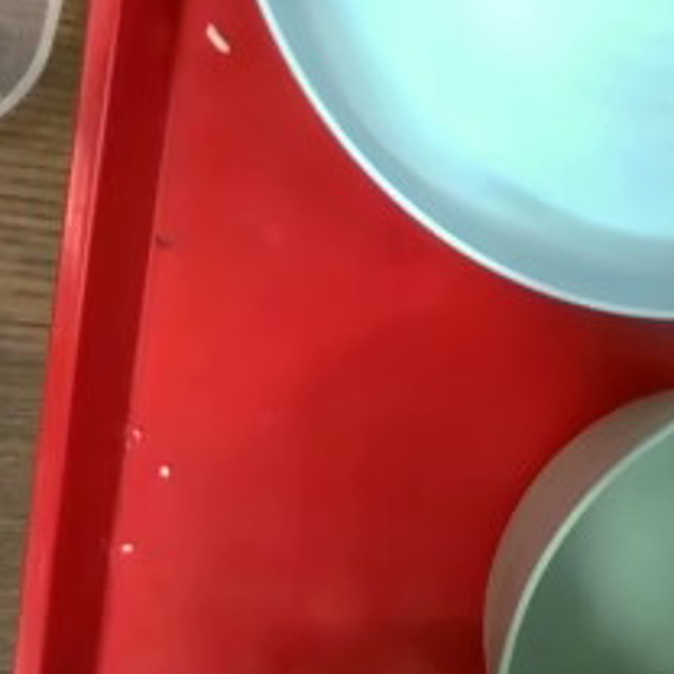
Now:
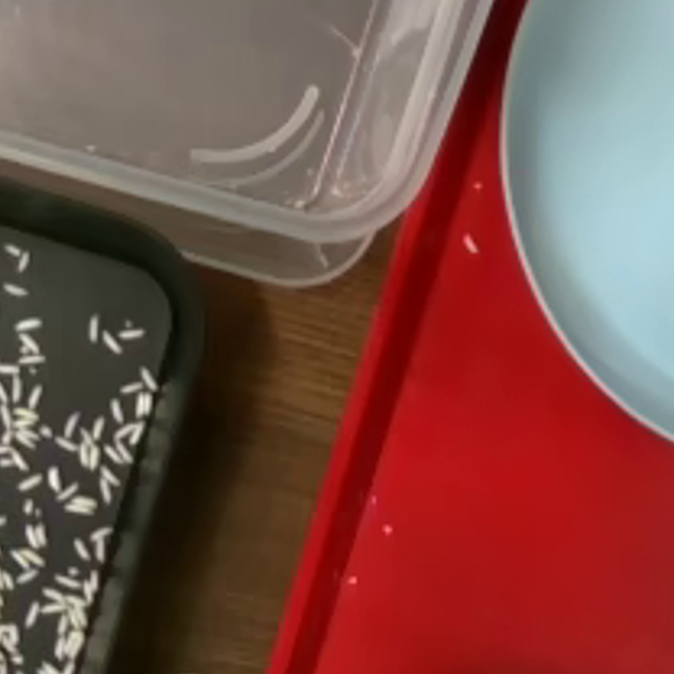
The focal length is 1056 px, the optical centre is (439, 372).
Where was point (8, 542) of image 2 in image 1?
out of view
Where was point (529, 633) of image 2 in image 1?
[392, 579]
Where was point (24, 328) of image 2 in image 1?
out of view
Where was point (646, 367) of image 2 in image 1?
[505, 192]
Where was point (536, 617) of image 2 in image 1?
[397, 556]
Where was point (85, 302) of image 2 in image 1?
out of view
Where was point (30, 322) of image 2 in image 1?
out of view
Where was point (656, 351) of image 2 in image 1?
[517, 166]
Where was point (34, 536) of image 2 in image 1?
out of view
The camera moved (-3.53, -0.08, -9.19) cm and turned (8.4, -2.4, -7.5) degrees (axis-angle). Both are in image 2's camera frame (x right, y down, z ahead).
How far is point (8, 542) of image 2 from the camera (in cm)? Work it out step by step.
Match in image 1: out of view, so can't triangulate
Depth ~ 28.0 cm
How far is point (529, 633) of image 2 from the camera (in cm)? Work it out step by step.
Match in image 1: (392, 579)
Lens distortion: small
Without the rotation = (392, 579) rotated by (-8.4, 2.4, 7.5) degrees = (397, 739)
Parallax in x = 397 - 529 = -132 px
Pixels from centre = 397 - 439 = -42 px
Depth = (focal length * move right - pixels from centre * move ahead) / parallax = (1056 * (-3.53) - (-42) * (-9.19)) / (-132) = (-3727.68 - 385.98) / (-132) = -4113.66 / (-132) = 31.2 cm
